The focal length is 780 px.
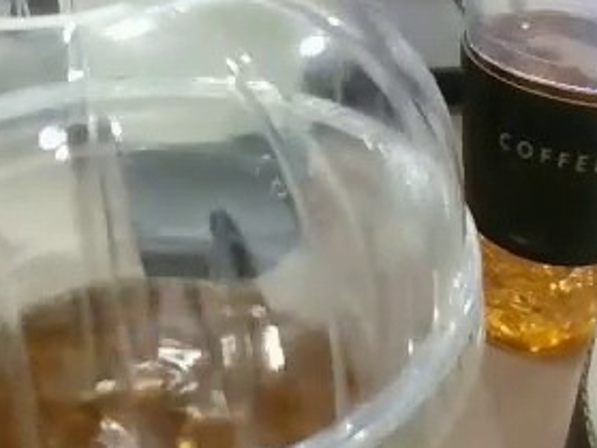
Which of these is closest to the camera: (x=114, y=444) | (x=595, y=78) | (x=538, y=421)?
(x=114, y=444)

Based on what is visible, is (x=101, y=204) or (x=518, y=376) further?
(x=518, y=376)

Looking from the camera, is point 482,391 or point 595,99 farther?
point 482,391

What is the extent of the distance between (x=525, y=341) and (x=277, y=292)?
21.7 centimetres

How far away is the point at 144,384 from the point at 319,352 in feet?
0.063

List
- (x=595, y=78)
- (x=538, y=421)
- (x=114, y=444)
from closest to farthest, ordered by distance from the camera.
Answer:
(x=114, y=444)
(x=595, y=78)
(x=538, y=421)

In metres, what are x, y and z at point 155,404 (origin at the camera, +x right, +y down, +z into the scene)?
(-0.015, 0.019, 0.079)

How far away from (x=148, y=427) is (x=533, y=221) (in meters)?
0.188

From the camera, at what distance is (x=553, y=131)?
0.717 feet

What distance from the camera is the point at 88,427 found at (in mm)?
77

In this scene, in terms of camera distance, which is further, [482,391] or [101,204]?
[482,391]

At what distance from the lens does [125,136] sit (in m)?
0.081

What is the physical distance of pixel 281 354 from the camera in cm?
8.2

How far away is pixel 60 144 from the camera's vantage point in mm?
80

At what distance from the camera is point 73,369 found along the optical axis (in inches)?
3.07

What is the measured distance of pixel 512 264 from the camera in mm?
257

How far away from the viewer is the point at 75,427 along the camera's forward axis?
0.077m

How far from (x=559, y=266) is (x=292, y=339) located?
0.615 ft

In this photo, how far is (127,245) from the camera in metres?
0.080

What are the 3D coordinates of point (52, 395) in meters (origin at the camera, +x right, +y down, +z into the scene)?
(-0.026, 0.018, 0.077)

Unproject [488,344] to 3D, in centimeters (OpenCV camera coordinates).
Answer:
(7.3, 4.5, 28.7)

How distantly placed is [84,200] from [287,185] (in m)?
0.022

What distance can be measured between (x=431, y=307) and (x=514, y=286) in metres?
0.182
